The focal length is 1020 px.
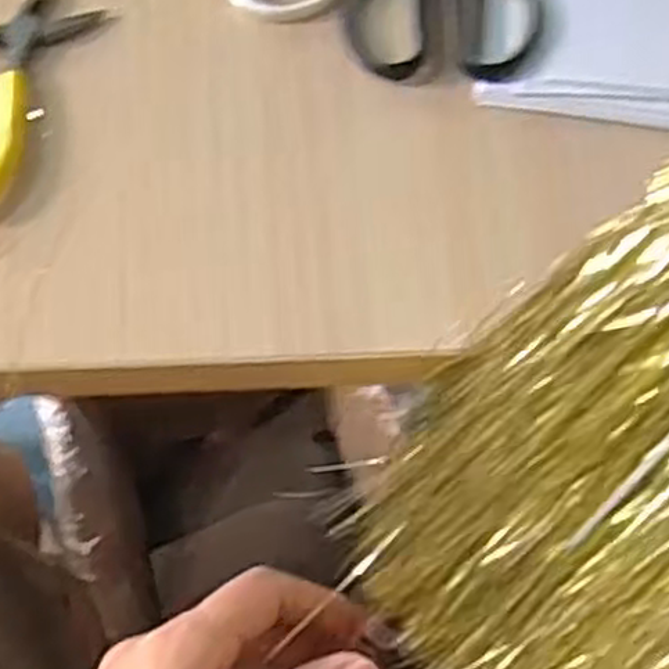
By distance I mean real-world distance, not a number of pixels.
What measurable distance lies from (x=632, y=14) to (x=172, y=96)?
0.186m

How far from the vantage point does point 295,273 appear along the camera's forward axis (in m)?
0.374

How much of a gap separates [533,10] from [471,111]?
5.2cm

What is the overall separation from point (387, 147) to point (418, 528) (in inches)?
5.91

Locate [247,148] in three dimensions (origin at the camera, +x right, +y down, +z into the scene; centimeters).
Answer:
(-3.4, -7.2, 39.3)

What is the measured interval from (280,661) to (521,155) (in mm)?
211

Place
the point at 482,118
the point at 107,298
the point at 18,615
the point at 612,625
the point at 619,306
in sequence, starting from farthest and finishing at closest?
the point at 18,615 > the point at 482,118 > the point at 107,298 > the point at 612,625 > the point at 619,306

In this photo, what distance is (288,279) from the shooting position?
37.3 cm

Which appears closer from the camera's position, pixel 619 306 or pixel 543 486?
pixel 619 306

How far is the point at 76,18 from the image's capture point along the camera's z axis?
416 millimetres

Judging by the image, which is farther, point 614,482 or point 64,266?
point 64,266

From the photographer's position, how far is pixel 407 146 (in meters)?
0.396

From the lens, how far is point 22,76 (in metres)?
0.400

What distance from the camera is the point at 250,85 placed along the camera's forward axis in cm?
40.6

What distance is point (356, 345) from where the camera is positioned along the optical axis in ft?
1.183

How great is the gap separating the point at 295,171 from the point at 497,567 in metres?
0.167

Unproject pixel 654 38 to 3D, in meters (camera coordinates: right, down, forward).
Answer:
(0.124, -0.115, 0.402)

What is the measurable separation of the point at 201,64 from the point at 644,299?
22.2cm

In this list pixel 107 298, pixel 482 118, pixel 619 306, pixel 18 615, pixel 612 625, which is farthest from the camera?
pixel 18 615

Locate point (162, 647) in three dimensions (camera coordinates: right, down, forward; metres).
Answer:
(-0.056, 0.101, 0.325)

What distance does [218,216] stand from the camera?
38.2 cm

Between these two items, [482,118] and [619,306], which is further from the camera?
[482,118]

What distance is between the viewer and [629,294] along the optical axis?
267mm
